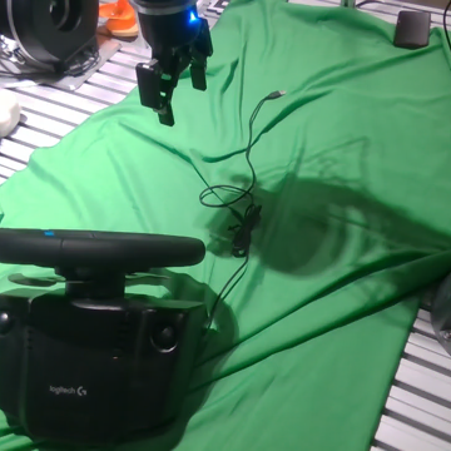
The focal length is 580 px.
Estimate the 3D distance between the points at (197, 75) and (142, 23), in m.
0.141
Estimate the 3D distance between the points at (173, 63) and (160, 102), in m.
0.054
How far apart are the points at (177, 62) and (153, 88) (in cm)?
5.1
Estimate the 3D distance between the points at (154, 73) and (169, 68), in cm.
3.6
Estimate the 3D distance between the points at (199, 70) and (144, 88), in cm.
12.1
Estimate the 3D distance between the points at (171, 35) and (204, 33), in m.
0.100
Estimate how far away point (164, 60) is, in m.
0.740
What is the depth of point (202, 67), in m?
0.836
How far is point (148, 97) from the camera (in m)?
0.763
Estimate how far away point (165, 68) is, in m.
0.750
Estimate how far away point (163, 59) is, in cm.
73.9
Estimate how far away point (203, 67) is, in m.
0.840
